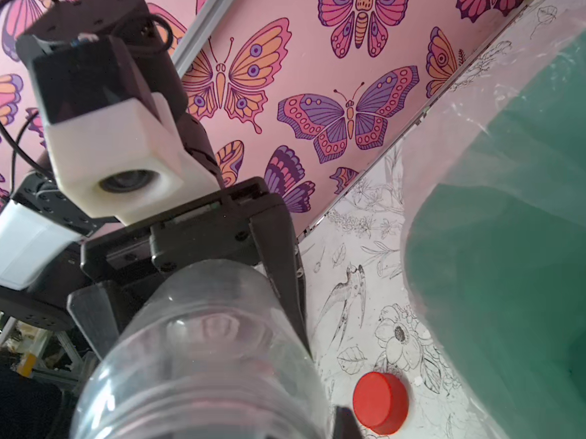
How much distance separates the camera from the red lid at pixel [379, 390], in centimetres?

44.5

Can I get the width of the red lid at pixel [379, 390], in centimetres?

7.2

